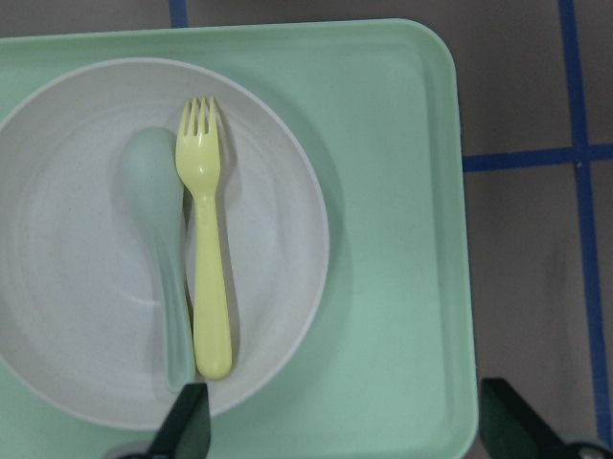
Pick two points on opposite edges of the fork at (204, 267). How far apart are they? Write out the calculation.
True size ≈ 15.8 cm
Endpoints: (194, 99), (211, 379)
Size in pixels = sqrt((211 - 194)^2 + (379 - 99)^2) = 281 px
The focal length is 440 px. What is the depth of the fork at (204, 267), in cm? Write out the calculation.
Depth = focal length * true size / size in pixels = 440 * 15.8 / 281 = 24.7 cm
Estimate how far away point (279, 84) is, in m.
0.260
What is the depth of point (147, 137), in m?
0.250
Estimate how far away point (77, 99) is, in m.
0.239
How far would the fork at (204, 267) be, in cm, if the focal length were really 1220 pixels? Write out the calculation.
Depth = focal length * true size / size in pixels = 1220 * 15.8 / 281 = 68.6 cm
